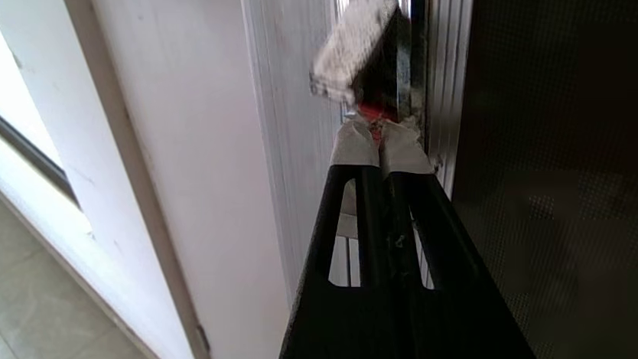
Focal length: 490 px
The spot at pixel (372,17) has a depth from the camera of 5 inches.
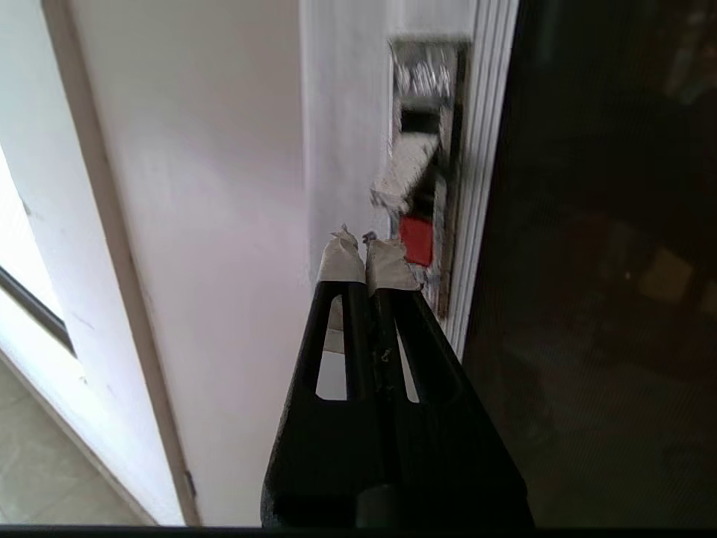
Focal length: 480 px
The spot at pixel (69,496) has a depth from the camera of 62 inches.
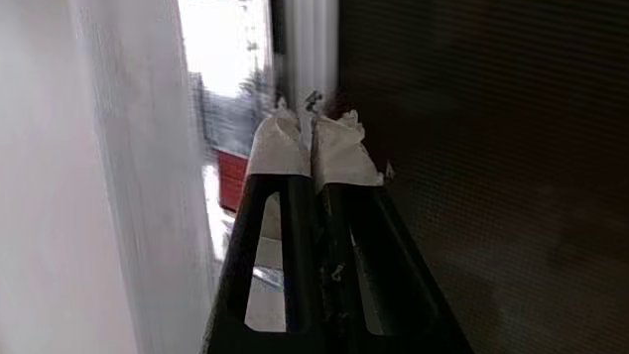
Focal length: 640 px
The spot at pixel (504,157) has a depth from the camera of 6 inches.
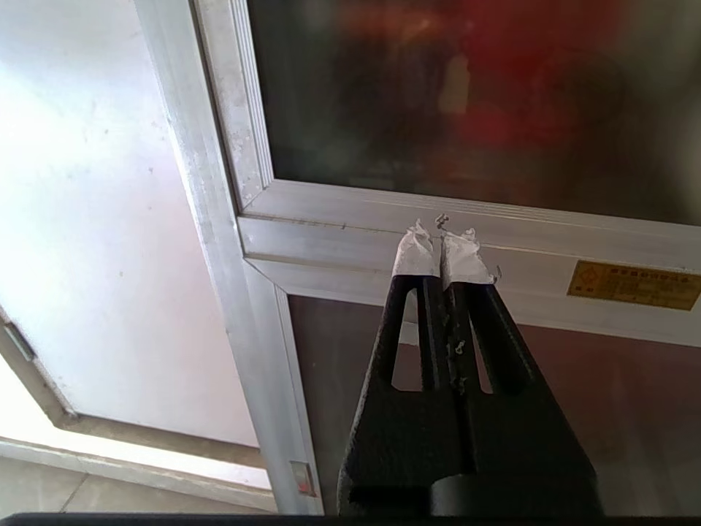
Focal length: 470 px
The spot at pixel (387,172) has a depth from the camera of 13 inches.
